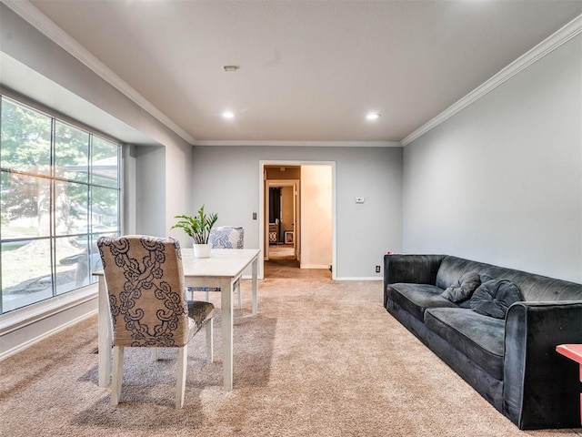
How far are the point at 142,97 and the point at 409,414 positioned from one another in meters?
3.80

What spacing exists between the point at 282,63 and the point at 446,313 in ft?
7.99

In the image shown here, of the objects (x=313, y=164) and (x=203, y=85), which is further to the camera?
(x=313, y=164)

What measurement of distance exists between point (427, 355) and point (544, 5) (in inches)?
99.2

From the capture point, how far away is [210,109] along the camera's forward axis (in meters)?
3.85

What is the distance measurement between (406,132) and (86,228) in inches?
181

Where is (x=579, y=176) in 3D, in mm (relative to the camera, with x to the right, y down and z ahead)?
(1977, -290, 2131)

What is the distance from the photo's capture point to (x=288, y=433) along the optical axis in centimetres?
156

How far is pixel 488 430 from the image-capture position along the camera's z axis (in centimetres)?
160

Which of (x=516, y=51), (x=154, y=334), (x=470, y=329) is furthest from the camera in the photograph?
(x=516, y=51)

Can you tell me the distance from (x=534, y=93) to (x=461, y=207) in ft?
4.53

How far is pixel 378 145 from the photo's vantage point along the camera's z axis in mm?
5516

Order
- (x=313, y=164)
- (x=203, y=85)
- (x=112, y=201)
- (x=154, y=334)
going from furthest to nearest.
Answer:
(x=313, y=164) → (x=112, y=201) → (x=203, y=85) → (x=154, y=334)

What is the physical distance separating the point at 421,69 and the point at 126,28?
7.91 feet

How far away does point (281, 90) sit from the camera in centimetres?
326

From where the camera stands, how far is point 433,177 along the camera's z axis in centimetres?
432

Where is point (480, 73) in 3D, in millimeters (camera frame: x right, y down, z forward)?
(1747, -1337, 2867)

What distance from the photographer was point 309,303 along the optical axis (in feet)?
13.0

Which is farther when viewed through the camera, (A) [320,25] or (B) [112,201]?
(B) [112,201]

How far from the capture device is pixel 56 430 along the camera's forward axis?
5.19 ft

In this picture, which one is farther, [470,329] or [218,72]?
[218,72]

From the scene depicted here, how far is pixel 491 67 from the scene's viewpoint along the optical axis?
2.76 m

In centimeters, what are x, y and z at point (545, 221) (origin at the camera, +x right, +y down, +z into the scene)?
(197, 2, 241)
